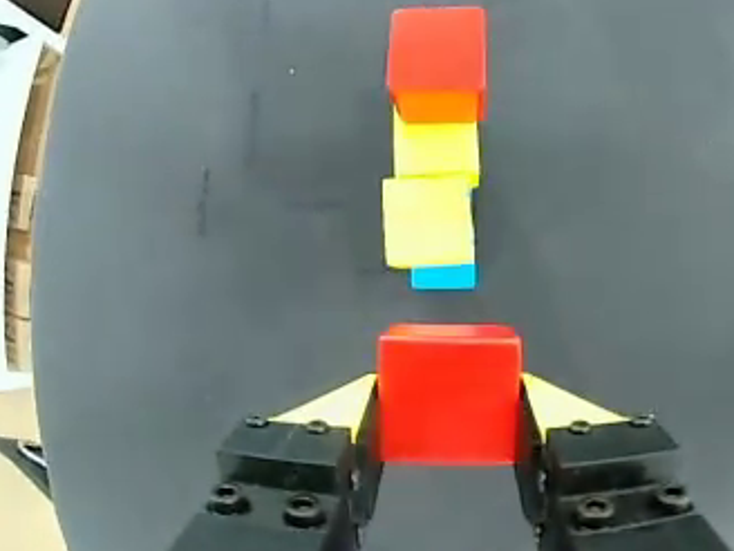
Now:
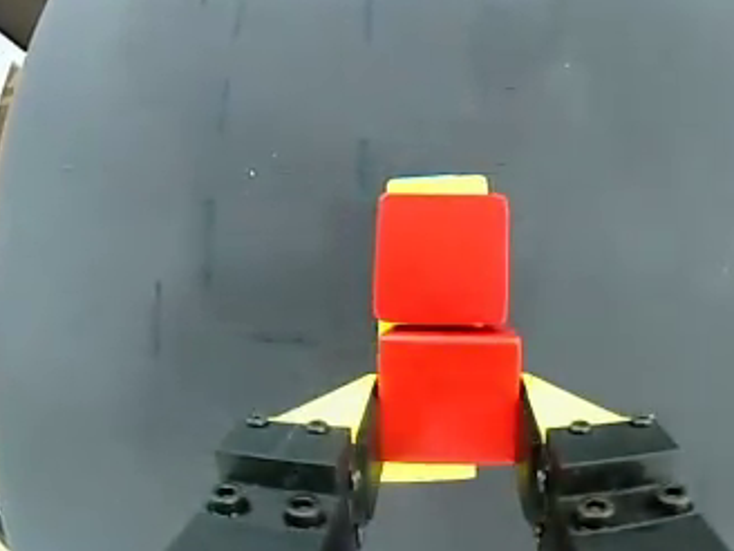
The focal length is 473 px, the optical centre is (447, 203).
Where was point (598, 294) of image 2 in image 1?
[597, 168]
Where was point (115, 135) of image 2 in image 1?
[162, 59]
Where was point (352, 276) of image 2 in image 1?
[376, 155]
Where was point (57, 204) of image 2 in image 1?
[106, 125]
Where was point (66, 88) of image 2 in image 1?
[113, 27]
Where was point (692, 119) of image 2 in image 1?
[678, 23]
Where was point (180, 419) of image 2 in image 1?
[216, 301]
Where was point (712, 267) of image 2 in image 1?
[703, 150]
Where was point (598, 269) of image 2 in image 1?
[596, 146]
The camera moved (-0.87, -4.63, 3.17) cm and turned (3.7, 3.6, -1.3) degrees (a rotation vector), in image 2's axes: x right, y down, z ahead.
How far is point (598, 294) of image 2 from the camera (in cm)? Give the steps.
Same point in image 1: (597, 168)
Lens distortion: too large to triangulate
Depth ≈ 22.3 cm
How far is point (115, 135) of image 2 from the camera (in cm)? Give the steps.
Same point in image 1: (162, 59)
Lens distortion: too large to triangulate
Depth ≈ 24.1 cm
